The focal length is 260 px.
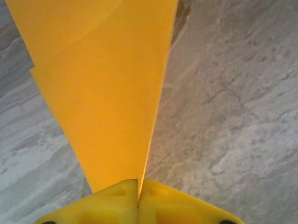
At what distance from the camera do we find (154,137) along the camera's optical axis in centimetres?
10.4

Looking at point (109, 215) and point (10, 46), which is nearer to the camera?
point (109, 215)

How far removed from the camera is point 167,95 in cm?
10.3

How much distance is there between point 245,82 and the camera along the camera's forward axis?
0.102 metres

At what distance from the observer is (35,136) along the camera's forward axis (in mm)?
105

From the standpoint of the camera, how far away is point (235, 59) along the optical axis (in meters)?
0.102

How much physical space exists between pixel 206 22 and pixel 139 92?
3.7 centimetres

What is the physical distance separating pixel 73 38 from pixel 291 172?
99 millimetres

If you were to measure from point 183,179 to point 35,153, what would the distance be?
0.060 m

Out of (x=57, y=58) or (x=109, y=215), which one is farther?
(x=57, y=58)

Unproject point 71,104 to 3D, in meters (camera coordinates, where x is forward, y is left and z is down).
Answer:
(0.102, 0.031, -0.003)

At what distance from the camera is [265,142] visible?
104 millimetres

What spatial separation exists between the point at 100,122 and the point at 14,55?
0.045m

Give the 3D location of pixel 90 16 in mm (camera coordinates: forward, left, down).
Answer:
(99, 23, -37)

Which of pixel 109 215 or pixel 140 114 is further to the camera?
pixel 140 114

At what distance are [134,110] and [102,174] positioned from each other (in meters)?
0.028

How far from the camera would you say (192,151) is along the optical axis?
104mm

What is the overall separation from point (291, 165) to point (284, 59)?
0.133ft

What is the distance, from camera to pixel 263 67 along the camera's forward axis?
10.2cm

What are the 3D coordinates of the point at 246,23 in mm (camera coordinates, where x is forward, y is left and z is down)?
(101, -38, -34)

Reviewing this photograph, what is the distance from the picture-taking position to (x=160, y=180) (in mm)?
105
